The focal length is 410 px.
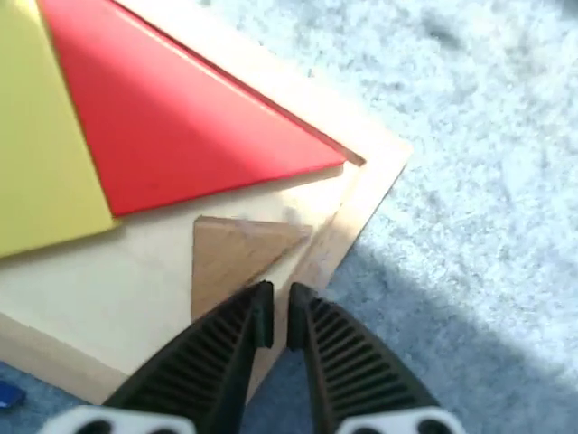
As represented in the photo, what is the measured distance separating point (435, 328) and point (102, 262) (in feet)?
0.36

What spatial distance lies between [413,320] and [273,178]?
0.07 m

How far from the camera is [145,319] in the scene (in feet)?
0.44

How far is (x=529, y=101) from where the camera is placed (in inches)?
4.67

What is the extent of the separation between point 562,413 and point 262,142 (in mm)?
142

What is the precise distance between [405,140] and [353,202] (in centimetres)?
2.5

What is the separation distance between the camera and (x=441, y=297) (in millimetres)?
134

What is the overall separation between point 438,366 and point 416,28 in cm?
10.8

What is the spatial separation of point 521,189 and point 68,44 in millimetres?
134

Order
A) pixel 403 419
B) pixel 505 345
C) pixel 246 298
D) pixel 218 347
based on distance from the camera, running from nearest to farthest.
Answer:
pixel 403 419, pixel 218 347, pixel 246 298, pixel 505 345

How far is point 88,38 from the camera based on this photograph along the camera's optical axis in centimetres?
10.5

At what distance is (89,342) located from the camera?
0.443ft

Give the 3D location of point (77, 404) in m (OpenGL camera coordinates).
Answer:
(-0.078, -0.066, -0.143)

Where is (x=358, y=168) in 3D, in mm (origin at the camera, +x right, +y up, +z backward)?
(17, 14, -120)

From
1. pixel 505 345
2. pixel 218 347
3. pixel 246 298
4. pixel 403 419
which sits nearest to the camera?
pixel 403 419

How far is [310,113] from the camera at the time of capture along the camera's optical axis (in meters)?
0.11

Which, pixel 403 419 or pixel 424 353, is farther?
pixel 424 353

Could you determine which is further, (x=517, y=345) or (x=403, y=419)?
(x=517, y=345)

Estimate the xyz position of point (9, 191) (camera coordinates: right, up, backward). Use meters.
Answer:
(-0.082, 0.007, -0.115)

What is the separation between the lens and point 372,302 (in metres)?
0.13

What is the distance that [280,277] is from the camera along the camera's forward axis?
0.422 feet

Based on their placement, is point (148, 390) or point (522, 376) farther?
point (522, 376)

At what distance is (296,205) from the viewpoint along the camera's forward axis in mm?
124
